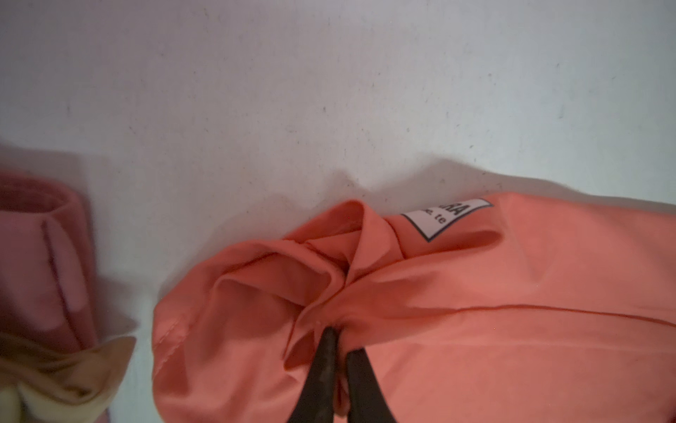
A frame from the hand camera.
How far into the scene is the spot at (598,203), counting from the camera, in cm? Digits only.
12.9
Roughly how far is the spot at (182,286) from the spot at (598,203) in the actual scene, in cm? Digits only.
21.1
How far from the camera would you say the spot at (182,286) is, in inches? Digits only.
3.8
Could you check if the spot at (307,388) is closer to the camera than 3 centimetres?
Nope.
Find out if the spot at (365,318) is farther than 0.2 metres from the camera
Nope.
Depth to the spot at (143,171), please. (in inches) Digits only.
3.7
